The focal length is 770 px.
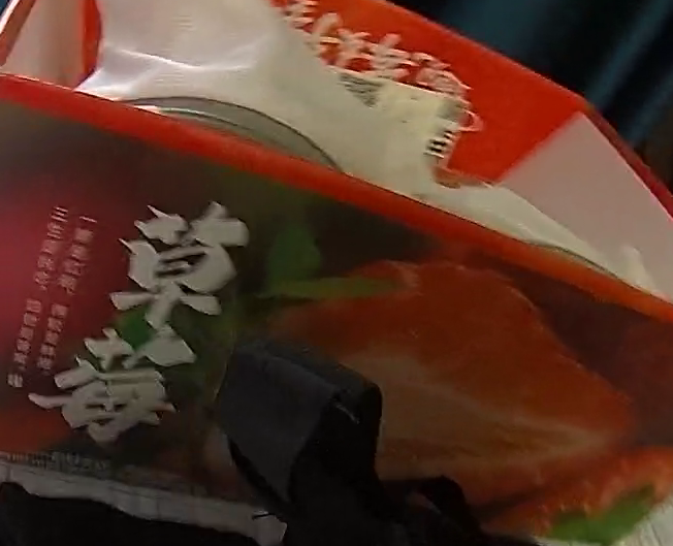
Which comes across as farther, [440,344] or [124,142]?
[440,344]

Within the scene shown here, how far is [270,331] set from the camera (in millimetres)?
202

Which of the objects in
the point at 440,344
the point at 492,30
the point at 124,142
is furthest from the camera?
the point at 492,30

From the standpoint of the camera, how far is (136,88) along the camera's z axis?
191 mm

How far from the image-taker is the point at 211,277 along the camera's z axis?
18.8cm

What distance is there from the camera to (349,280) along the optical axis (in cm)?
19.5

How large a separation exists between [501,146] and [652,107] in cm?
21.6

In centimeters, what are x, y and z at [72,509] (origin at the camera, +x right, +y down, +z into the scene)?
(-7.8, 6.7, 20.7)

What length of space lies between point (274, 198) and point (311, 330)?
43 mm

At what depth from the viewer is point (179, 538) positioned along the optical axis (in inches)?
8.71

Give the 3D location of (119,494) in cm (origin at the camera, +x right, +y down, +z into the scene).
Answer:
(-7.0, 7.0, 23.2)

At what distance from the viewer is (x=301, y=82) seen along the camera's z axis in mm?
208

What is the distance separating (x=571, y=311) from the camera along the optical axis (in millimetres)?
215

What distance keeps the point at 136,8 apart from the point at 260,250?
0.090 m

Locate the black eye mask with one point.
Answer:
(323, 477)

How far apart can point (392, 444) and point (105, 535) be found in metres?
0.094

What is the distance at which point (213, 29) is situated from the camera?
208 mm

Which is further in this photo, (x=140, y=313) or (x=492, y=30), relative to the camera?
(x=492, y=30)
